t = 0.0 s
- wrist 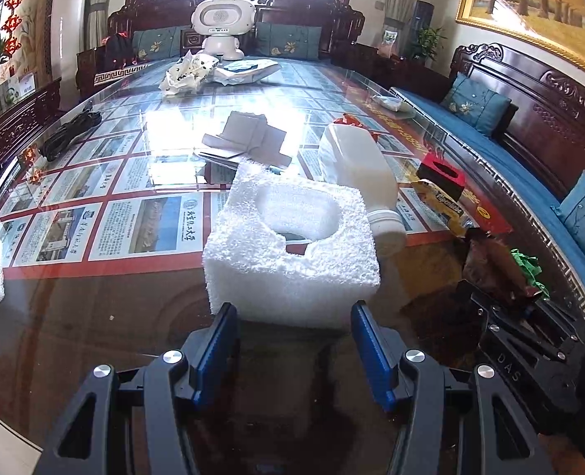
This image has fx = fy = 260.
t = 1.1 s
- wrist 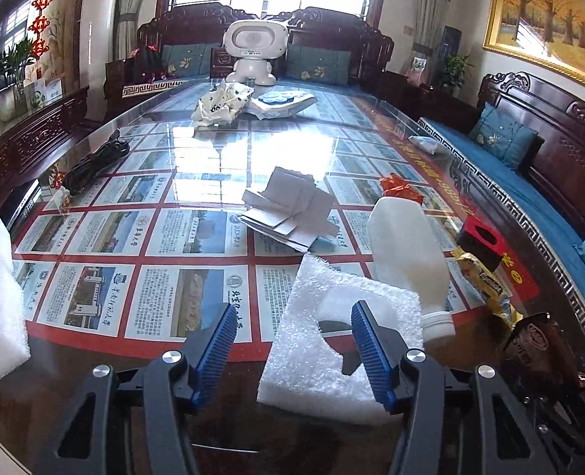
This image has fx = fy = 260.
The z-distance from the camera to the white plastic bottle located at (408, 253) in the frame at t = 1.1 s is 17.6 centimeters.
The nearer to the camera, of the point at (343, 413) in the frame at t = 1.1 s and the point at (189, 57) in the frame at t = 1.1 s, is the point at (343, 413) in the frame at t = 1.1 s.
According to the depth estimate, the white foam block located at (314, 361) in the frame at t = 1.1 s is 11.2 centimeters from the camera.
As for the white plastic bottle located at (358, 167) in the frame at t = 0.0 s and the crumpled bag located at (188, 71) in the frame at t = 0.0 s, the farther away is the crumpled bag.
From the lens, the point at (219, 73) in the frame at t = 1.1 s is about 135.5 centimeters away.
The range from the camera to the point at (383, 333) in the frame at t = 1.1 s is 9.2 centimeters.
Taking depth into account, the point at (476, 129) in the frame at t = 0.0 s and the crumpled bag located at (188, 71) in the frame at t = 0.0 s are 155.7 centimeters apart.
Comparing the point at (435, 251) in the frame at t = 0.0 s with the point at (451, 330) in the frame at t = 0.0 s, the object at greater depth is the point at (435, 251) in the frame at t = 0.0 s.
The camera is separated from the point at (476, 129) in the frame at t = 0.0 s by 114.8 centimeters.
